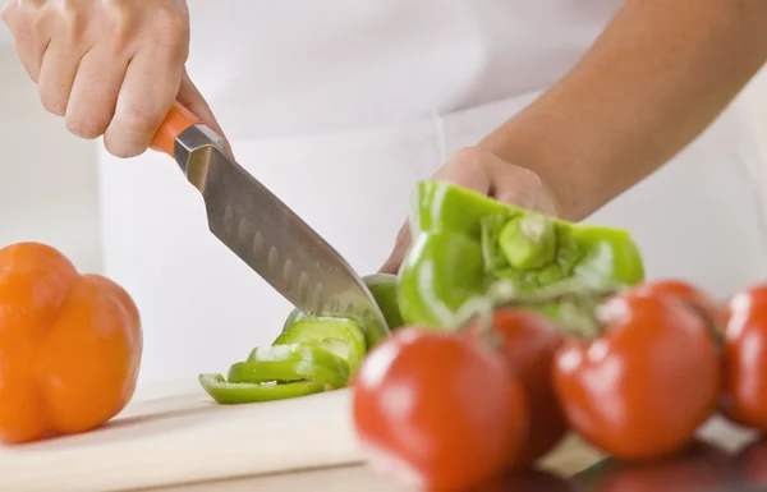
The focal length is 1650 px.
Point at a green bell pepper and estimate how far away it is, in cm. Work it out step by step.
Location: (500, 254)
Edge pixels: (405, 257), (638, 252)
Apparent size = sqrt((638 - 405)^2 + (257 - 252)^2) = 233 px
True size ≈ 10.6 cm
Distance from the camera = focal length * true size / apparent size = 1650 * 10.6 / 233 = 75.1 cm
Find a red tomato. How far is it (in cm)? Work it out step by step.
Location: (641, 378)
Edge pixels: (584, 437), (698, 316)
Apparent size = sqrt((698 - 584)^2 + (437 - 316)^2) = 166 px
True size ≈ 5.5 cm
Distance from the camera = focal length * true size / apparent size = 1650 * 5.5 / 166 = 54.7 cm
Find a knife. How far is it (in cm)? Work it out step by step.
Location: (267, 228)
Edge pixels: (162, 123), (377, 340)
Apparent size = sqrt((377 - 162)^2 + (340 - 123)^2) = 305 px
True size ≈ 15.8 cm
Distance from the camera = focal length * true size / apparent size = 1650 * 15.8 / 305 = 85.5 cm
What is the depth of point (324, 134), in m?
1.082
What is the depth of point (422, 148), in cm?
106.6
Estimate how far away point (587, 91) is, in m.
0.977
